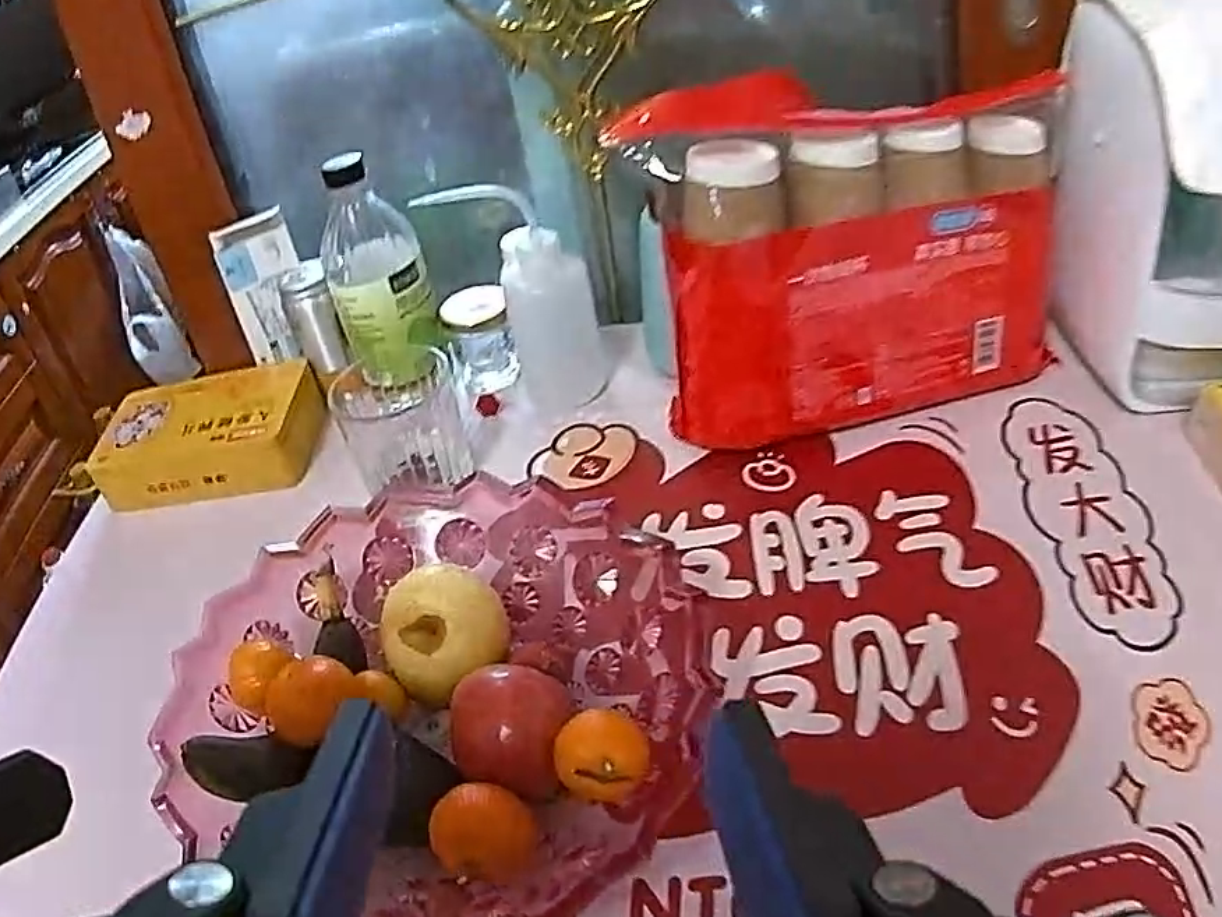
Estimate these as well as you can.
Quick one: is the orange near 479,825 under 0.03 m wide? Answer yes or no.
no
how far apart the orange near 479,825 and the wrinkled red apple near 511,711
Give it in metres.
0.053 m
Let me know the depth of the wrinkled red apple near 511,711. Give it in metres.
0.365 m
